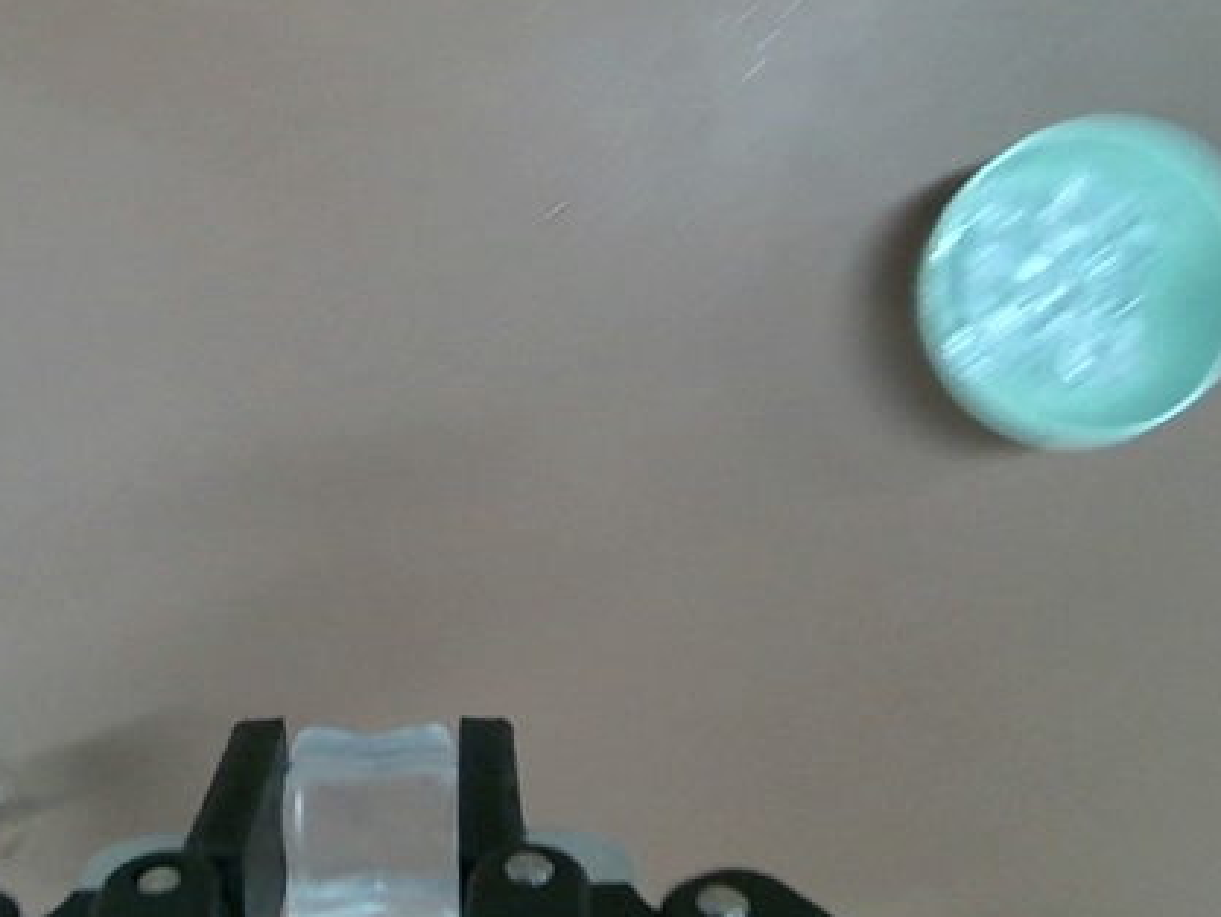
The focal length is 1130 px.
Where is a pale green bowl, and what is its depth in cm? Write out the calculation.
Position in the image: (1202, 270)
Edges: (1022, 141), (1163, 423)
Size in the image = sqrt((1163 - 1022)**2 + (423 - 141)**2) = 315 px
Physical size ~ 13.7 cm
Depth = focal length * physical size / size in the image = 1130 * 13.7 / 315 = 49.1 cm
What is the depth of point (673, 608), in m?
0.551
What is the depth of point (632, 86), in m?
0.529
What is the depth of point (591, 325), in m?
0.541
